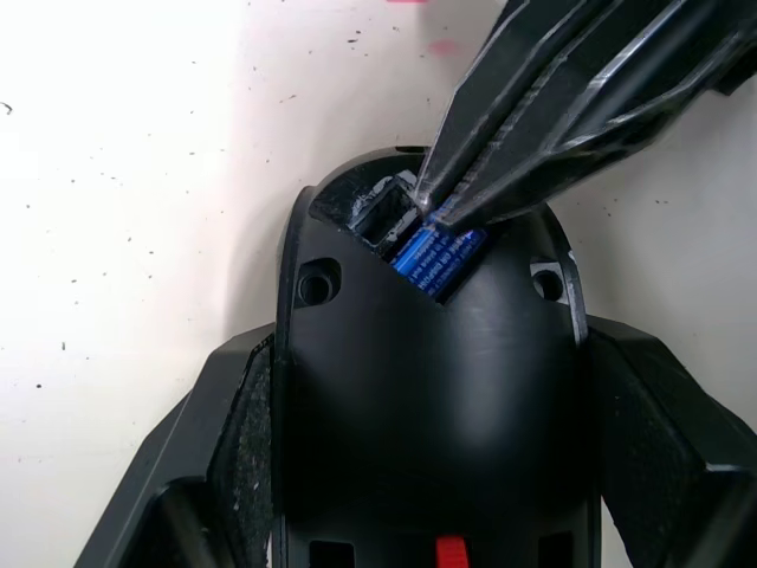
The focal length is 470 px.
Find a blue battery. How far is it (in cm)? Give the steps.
Pixel: (437, 257)
Edge pixels: (418, 230), (463, 268)
Size in pixels = sqrt((463 - 418)**2 + (268 - 230)**2) = 59 px
Physical size ~ 1.0 cm
Depth = focal length * physical size / size in pixels = 470 * 1.0 / 59 = 8.0 cm
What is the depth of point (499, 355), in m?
0.079
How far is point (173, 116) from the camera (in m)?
0.122
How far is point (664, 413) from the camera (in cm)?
6.1
